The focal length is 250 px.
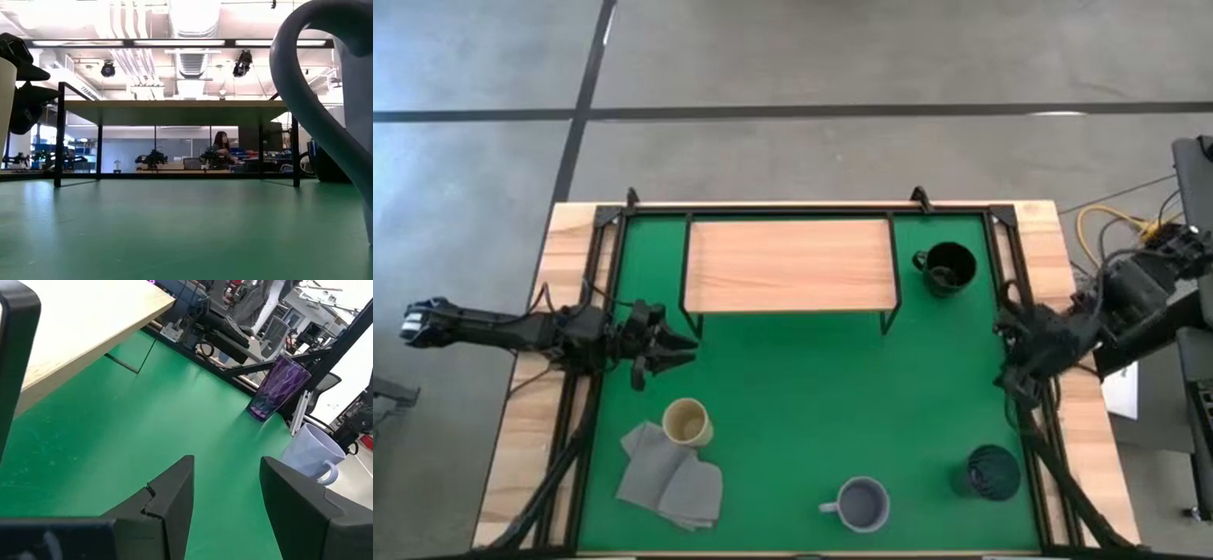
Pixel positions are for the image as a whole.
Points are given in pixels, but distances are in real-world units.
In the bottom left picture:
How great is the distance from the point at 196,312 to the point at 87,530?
28.17 inches

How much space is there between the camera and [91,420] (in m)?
0.328

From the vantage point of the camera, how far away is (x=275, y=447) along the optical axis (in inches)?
21.89

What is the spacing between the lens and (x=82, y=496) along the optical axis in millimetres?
243

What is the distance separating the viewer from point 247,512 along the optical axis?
0.338 meters

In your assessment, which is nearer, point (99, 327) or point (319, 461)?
point (99, 327)

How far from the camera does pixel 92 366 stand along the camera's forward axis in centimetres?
43.2

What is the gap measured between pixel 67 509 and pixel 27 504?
3.0 centimetres

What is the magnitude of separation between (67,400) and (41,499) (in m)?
0.149

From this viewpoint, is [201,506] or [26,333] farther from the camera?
[201,506]

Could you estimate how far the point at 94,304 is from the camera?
0.605 ft

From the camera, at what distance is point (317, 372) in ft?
2.312

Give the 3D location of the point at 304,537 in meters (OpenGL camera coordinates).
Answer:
(0.032, -0.032, -0.066)

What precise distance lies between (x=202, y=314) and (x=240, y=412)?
0.283 meters

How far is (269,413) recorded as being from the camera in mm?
637

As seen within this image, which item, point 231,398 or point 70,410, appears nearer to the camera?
point 70,410

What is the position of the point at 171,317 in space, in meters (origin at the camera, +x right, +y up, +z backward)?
(-0.041, 0.303, -0.754)
